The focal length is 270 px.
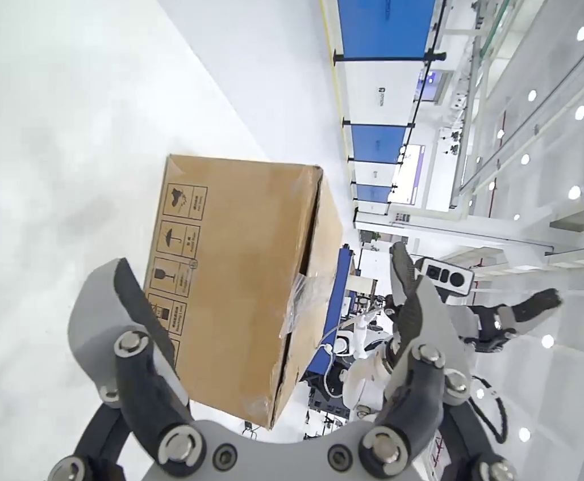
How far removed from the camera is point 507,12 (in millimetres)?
5193

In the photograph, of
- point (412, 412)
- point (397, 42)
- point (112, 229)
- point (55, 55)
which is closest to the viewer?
point (412, 412)

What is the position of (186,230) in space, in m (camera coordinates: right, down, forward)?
(-0.107, -0.010, 0.271)

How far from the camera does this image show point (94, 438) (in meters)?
0.068

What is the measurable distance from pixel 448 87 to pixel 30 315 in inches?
313.81

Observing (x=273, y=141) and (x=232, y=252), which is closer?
(x=232, y=252)

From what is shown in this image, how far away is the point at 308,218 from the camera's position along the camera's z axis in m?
0.246

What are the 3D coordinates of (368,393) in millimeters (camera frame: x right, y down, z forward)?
(98, 194, 328)

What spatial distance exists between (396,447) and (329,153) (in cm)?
420.3

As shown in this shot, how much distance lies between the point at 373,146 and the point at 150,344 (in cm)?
521.5

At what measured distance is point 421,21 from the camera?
8.392 feet

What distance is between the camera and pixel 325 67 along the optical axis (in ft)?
10.349

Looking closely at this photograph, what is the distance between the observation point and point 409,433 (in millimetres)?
61

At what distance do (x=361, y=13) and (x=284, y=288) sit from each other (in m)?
3.316

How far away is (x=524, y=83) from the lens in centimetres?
549.5

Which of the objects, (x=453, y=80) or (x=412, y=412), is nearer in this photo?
(x=412, y=412)

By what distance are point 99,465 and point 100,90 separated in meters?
0.241

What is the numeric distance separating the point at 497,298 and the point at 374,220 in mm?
3445

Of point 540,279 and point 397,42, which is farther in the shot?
point 540,279

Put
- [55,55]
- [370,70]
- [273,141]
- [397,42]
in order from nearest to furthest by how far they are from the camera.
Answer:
[55,55] → [273,141] → [397,42] → [370,70]

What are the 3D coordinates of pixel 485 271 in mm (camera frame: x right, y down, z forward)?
(4504, 724, 6306)

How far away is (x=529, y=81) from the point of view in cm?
531.3

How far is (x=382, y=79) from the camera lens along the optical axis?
134.30 inches
